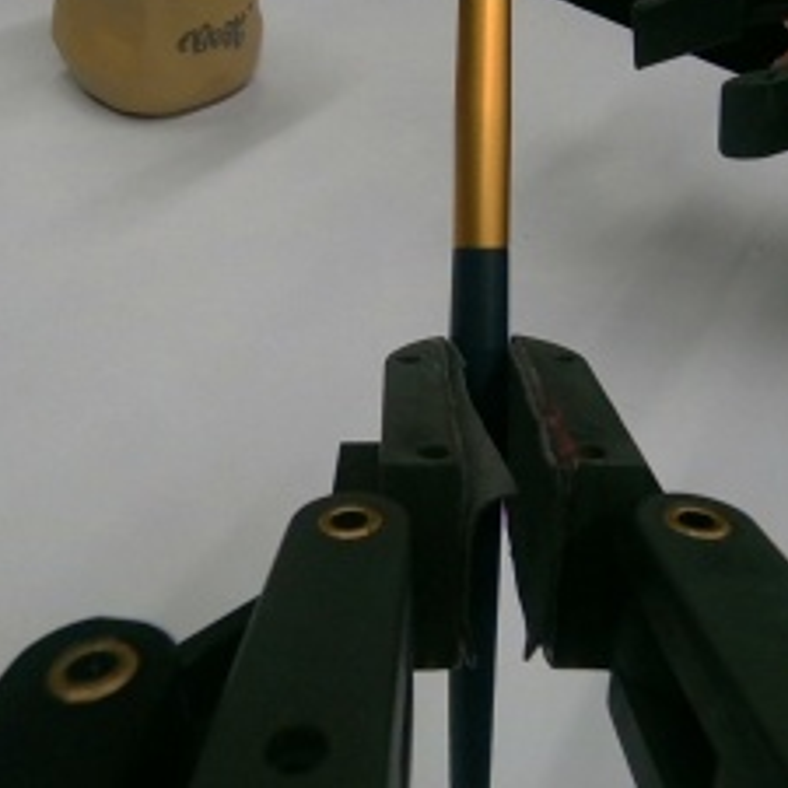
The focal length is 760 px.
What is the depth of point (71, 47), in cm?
29.7
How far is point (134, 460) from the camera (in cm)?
21.1
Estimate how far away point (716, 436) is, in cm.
25.9
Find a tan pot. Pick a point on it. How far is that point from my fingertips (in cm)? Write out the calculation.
Where the fingertips would meet: at (472, 411), depth ≈ 11.2 cm
Tan pot: at (159, 22), depth ≈ 28.2 cm
Forward = object depth - fingertip depth = 28.2 - 11.2 = 17.0 cm
Right of the fingertips ≈ -10.1 cm
Down from the fingertips ≈ -13.5 cm
Distance = √(forward² + right² + down²) = √(17.0² + (-10.1)² + (-13.5)²) = 23.9 cm
